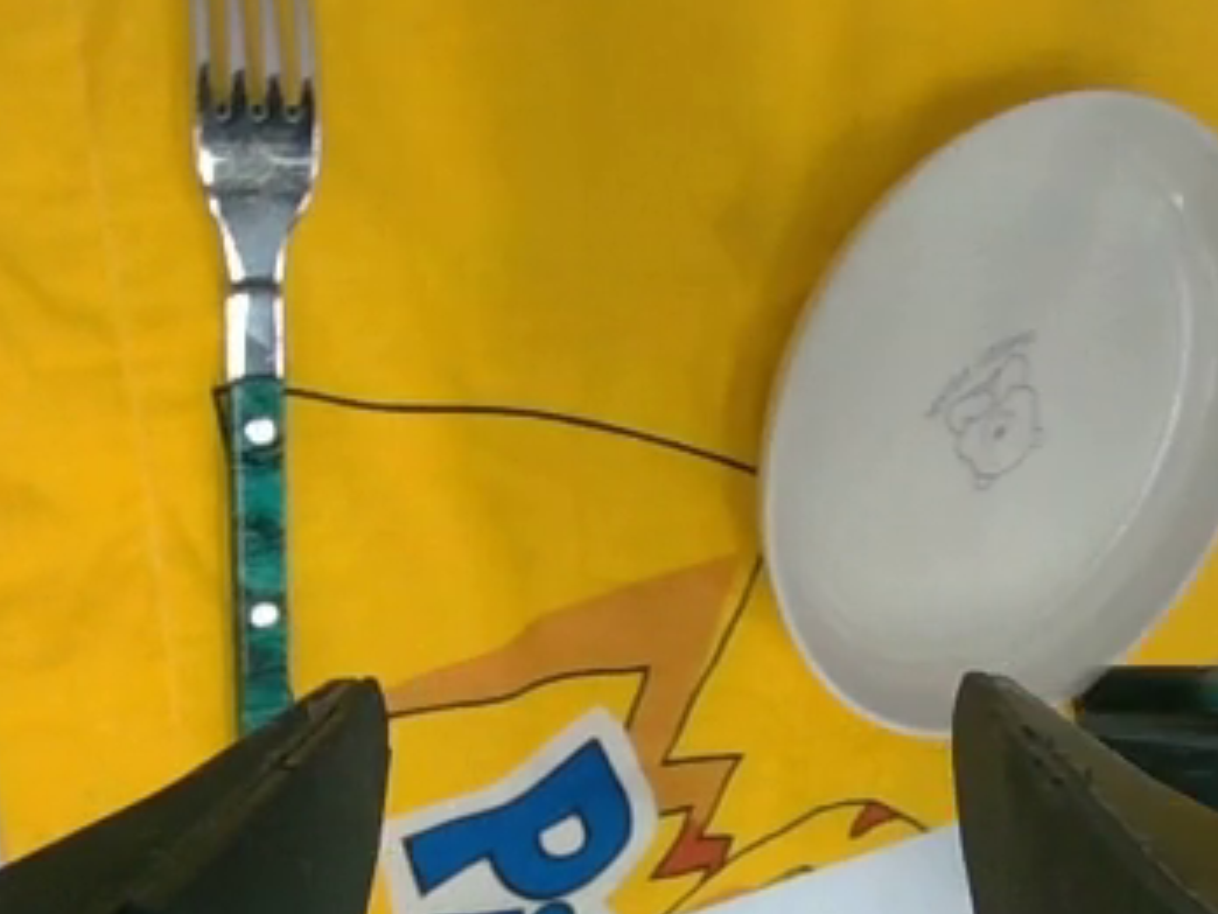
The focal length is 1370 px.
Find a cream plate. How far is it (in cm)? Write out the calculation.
Location: (1030, 365)
Endpoints: (868, 711), (1170, 107)
Apparent size = √((1170 − 868)² + (711 − 107)²) = 675 px
True size ≈ 19.5 cm
Distance = focal length × true size / apparent size = 1370 × 19.5 / 675 = 39.6 cm
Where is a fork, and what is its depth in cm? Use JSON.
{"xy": [253, 85], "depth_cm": 28.3}
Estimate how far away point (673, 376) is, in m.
0.36
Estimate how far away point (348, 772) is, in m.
0.13
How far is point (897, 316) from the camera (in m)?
0.39
